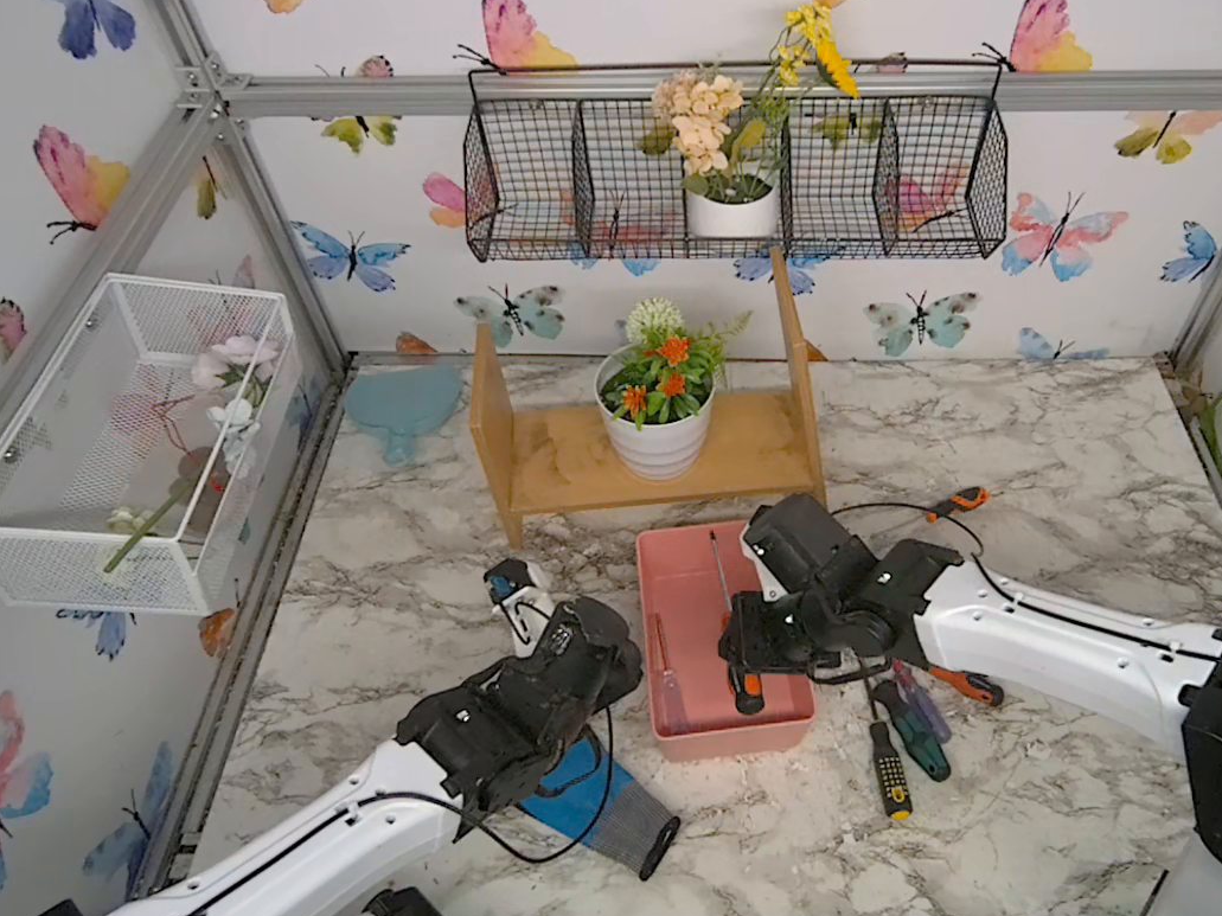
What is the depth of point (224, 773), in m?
0.880
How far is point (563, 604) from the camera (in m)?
0.638
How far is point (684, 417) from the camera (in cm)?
92.2
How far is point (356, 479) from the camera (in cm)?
110.6
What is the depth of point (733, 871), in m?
0.822
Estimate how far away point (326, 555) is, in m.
1.039
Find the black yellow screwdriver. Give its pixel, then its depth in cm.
(896, 783), 84.7 cm
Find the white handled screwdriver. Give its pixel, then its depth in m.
(671, 712), 0.906 m
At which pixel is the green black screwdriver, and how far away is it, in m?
(915, 738), 0.870 m
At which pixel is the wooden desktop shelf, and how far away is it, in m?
(761, 444), 1.049 m
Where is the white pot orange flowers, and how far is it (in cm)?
(656, 391), 90.1 cm
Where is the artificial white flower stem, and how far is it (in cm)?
(235, 362), 76.9 cm
